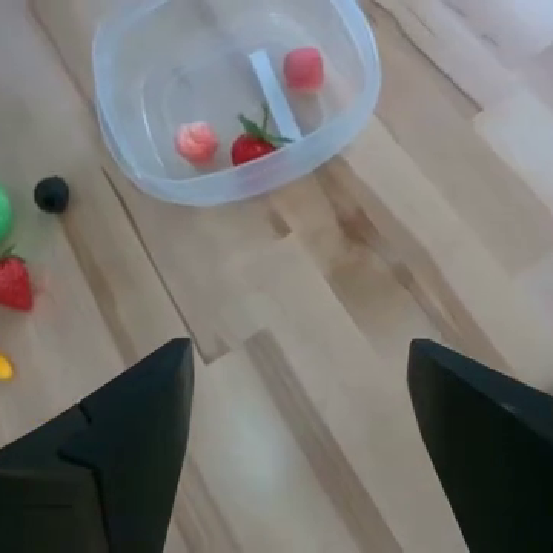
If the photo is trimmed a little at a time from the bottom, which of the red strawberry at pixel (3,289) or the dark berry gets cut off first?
the red strawberry
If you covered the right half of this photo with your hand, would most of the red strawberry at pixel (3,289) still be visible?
yes
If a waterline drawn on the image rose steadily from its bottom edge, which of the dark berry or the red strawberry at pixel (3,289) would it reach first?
the red strawberry
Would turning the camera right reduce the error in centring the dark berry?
no
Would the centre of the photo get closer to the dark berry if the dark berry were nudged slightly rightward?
yes
